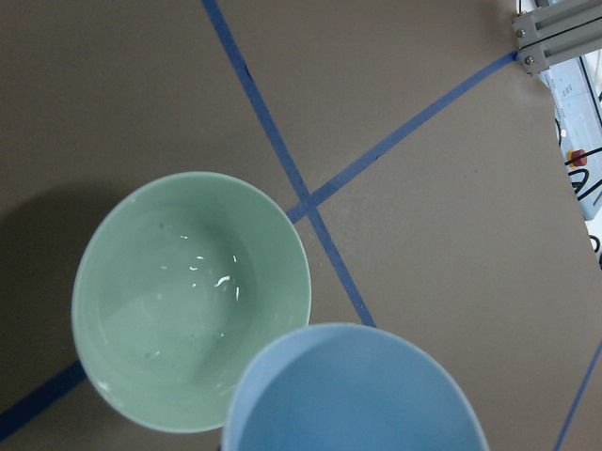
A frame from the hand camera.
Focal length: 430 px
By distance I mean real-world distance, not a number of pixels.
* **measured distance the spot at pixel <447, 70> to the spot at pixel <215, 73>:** 253 mm
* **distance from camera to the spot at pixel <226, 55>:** 276 mm
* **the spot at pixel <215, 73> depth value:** 270 mm
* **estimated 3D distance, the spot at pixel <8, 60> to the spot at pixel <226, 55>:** 119 mm
